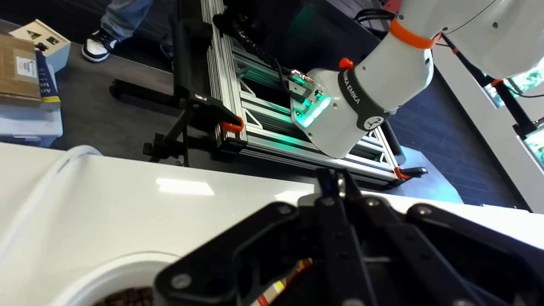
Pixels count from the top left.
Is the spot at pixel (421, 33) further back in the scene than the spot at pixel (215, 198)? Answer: Yes.
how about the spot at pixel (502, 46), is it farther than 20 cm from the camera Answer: Yes.
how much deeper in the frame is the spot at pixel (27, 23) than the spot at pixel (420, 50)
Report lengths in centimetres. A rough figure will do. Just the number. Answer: 84
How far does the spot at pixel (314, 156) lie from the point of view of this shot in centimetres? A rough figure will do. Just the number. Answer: 59
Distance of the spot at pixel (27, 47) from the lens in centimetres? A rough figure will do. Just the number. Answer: 108
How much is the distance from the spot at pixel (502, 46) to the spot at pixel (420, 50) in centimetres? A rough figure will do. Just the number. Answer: 11
